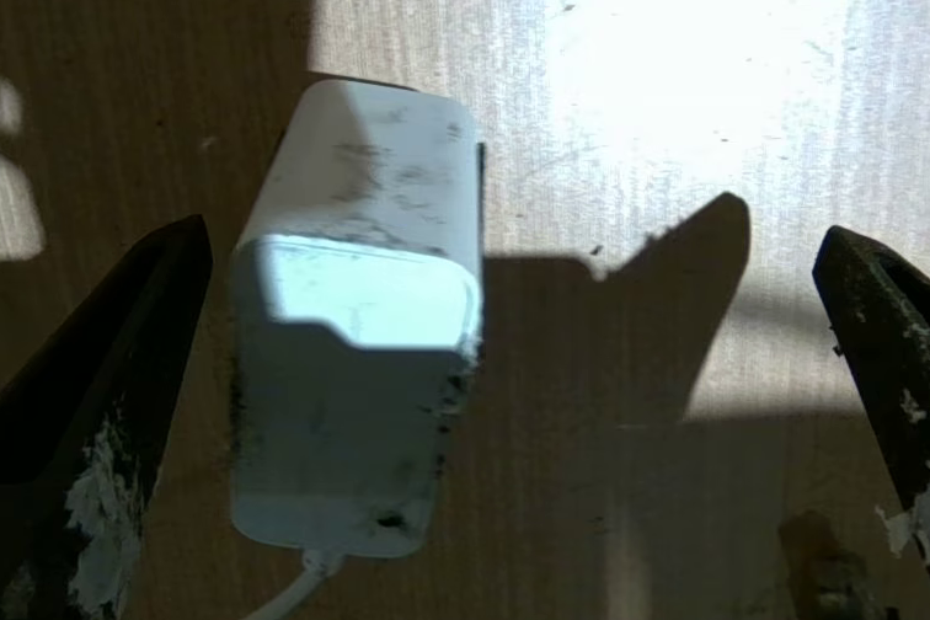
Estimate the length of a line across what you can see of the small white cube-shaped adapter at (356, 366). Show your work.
Actual span ≈ 7.5 cm
Opposite edges: (356, 83), (356, 555)
Span in the image = 555 - 83 = 472 px
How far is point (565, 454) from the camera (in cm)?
16.7
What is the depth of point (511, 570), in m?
0.174
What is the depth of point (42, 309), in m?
0.160
